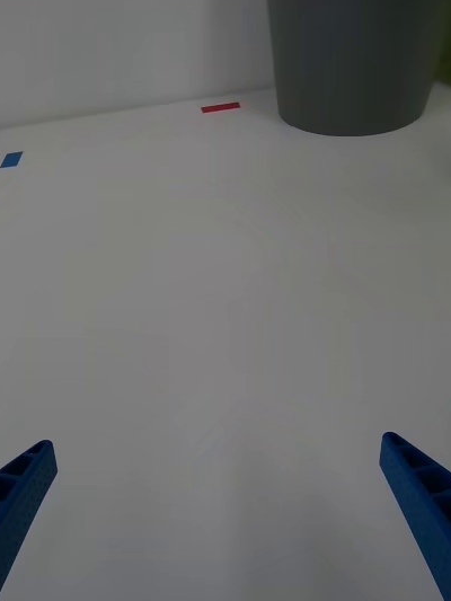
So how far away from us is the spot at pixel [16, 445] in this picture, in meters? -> 0.220 meters.
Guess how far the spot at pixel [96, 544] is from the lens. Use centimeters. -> 18.1 centimeters.
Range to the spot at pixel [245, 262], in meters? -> 0.316 meters.
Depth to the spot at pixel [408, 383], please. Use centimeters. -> 22.5 centimeters.
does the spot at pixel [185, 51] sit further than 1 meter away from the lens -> No.
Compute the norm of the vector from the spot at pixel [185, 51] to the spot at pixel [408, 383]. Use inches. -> 18.8 inches.
